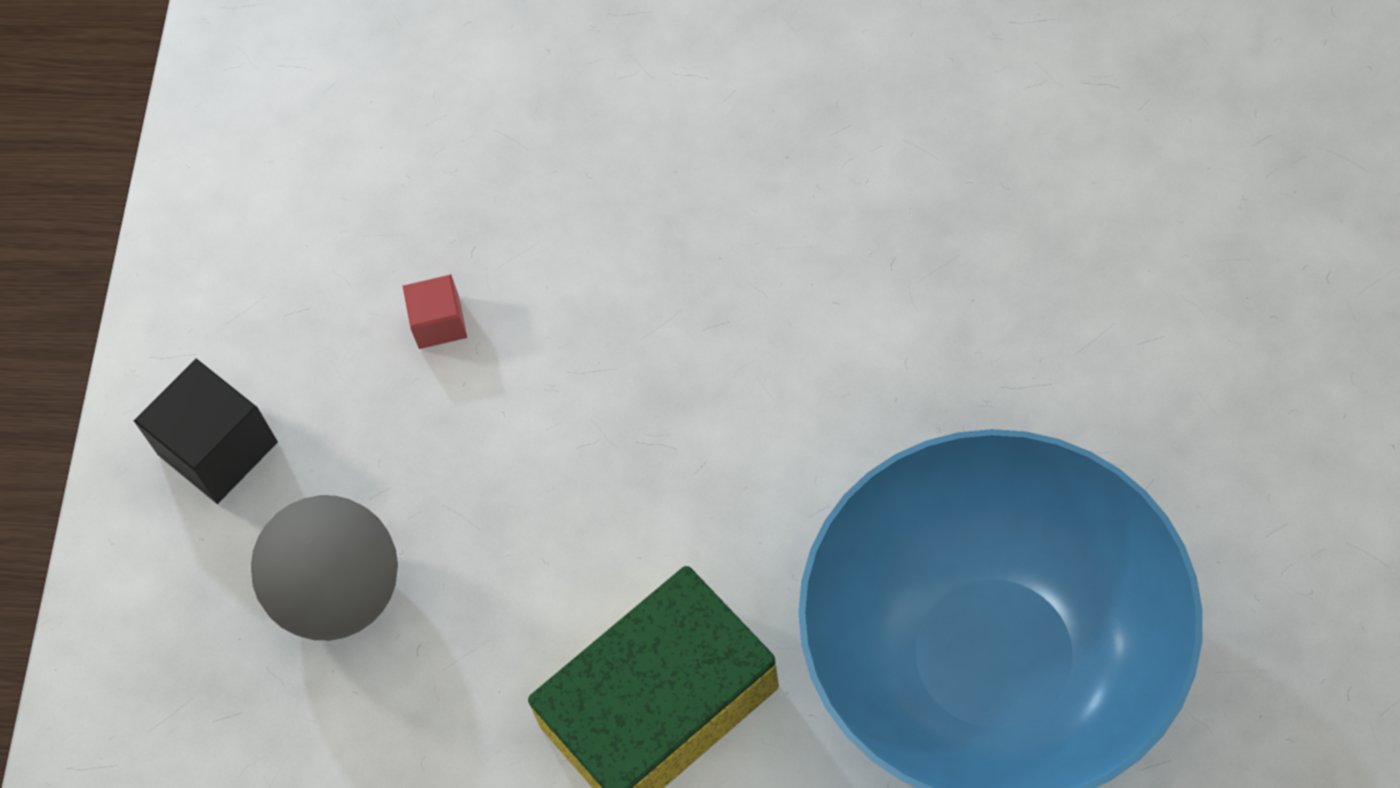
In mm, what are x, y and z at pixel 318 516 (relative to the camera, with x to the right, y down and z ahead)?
(-171, 55, 1013)

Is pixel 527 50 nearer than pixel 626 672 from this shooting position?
No

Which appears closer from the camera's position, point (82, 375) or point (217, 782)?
point (217, 782)

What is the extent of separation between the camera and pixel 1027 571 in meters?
1.038

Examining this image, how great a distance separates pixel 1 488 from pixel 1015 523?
1.181 m

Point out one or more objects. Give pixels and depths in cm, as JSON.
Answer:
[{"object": "bowl", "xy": [1000, 615], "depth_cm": 103.2}, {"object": "cube", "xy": [206, 430], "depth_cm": 106.1}]

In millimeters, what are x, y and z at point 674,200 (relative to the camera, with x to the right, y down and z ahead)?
(-13, -98, 1145)

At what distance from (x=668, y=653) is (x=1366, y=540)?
32.7 centimetres

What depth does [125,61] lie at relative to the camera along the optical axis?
7.009ft

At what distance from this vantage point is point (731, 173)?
114.9 cm

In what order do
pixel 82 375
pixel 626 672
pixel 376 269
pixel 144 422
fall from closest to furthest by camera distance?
pixel 626 672 → pixel 144 422 → pixel 376 269 → pixel 82 375

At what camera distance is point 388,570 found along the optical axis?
102.3 cm

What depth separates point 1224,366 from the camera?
108.2 cm

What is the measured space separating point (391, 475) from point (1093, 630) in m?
0.341

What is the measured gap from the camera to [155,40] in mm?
2144

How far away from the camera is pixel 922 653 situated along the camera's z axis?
3.368ft

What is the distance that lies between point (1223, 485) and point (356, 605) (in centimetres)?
40.5

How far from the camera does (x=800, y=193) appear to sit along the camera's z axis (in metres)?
1.141
